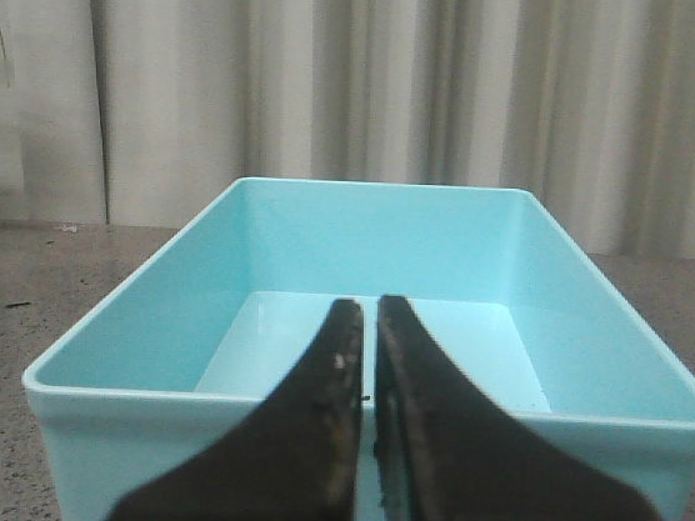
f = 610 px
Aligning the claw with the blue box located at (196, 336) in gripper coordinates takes 104 millimeters left and 146 millimeters down.
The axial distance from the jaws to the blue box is 236 millimeters.
